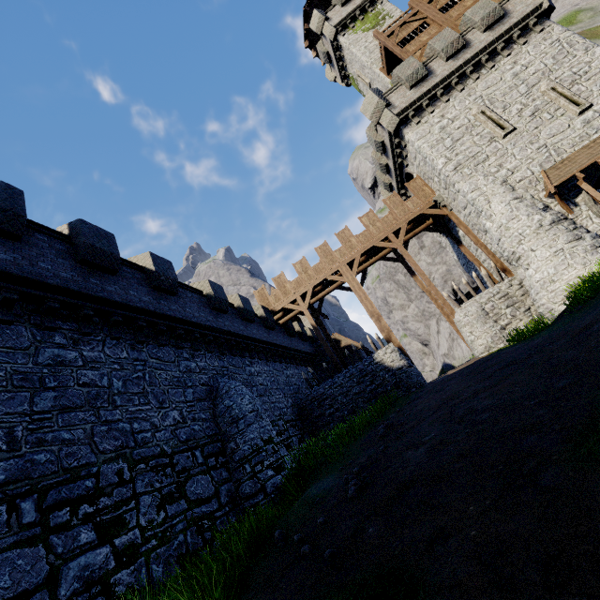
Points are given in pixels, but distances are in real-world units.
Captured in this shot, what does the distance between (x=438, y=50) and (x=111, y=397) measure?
25255 mm

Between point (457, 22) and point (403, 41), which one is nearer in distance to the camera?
point (457, 22)

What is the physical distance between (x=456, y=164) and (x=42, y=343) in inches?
810

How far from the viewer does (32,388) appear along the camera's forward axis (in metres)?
7.26

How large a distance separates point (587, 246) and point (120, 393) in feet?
64.5

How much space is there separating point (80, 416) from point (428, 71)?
82.2ft

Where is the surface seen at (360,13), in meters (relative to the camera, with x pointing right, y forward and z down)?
(5.47, 27.14, -25.91)

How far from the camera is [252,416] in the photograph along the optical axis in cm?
1245

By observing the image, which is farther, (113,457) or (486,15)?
(486,15)

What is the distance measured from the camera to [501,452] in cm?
446

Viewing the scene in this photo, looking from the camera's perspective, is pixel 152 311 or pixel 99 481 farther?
pixel 152 311

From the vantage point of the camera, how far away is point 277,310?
909 inches

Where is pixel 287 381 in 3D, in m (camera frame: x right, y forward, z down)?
(-0.88, 20.94, 5.66)

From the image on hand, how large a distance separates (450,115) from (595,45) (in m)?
7.51

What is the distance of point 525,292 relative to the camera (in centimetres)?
1666

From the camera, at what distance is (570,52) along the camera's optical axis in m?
16.5

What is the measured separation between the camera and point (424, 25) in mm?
22500

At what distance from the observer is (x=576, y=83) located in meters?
16.0

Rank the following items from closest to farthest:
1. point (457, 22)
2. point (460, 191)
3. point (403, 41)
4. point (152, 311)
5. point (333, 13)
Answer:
point (152, 311) < point (460, 191) < point (457, 22) < point (403, 41) < point (333, 13)

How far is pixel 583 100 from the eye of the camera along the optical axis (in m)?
15.5

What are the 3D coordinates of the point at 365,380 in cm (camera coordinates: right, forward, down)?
(401, 1847, 493)

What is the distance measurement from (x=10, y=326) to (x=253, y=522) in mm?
7782

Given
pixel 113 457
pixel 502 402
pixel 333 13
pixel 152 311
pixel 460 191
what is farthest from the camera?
pixel 333 13
